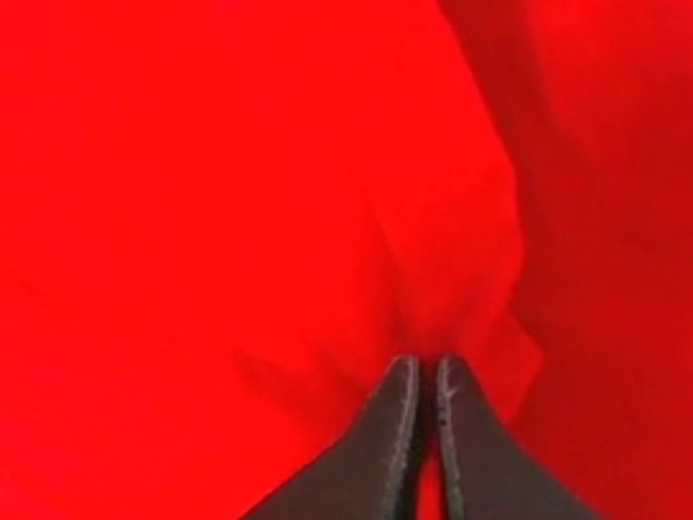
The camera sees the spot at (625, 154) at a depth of 0.156 m.
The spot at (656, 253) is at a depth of 0.156 m.
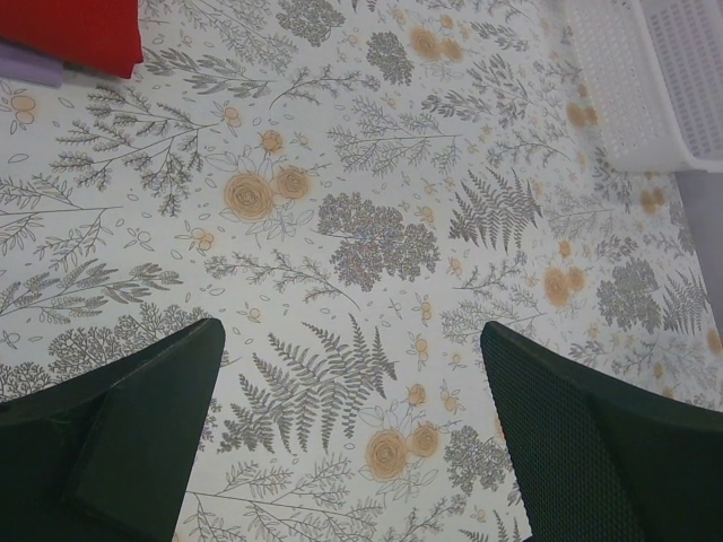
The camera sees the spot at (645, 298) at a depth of 0.604 m.
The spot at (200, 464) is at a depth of 0.295 m.
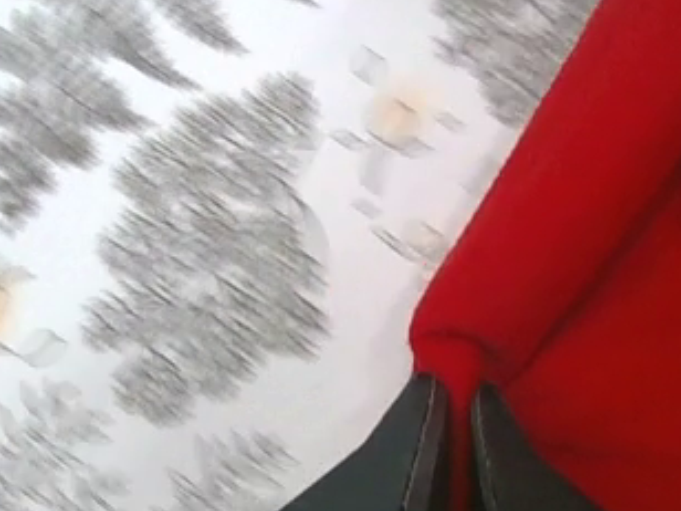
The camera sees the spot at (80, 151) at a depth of 0.200 m.
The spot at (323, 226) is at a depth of 0.177 m.
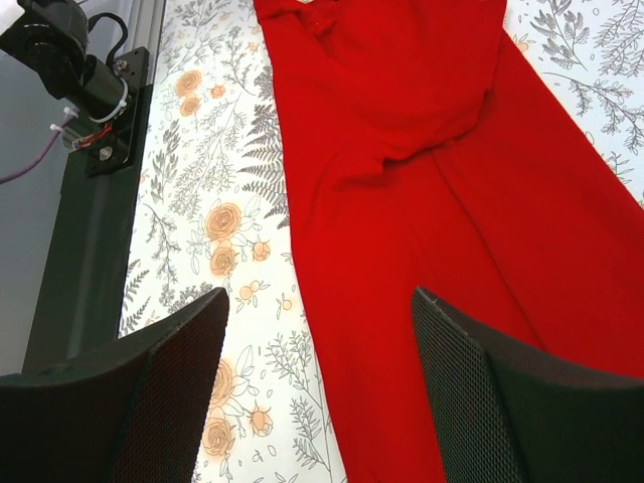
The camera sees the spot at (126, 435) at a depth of 0.074 m.
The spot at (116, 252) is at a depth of 0.419 m.
